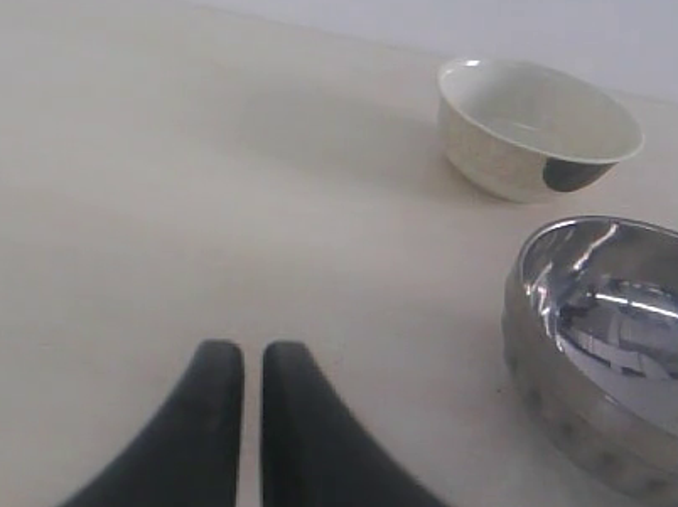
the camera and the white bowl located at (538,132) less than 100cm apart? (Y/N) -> Y
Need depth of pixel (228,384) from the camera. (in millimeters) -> About 99mm.
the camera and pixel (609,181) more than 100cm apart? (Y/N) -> N
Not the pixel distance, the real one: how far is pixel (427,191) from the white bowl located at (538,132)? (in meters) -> Around 0.103m.
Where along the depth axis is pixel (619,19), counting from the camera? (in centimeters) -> Approximately 65.4cm.
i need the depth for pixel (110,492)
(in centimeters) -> Somewhere near 7.4cm.
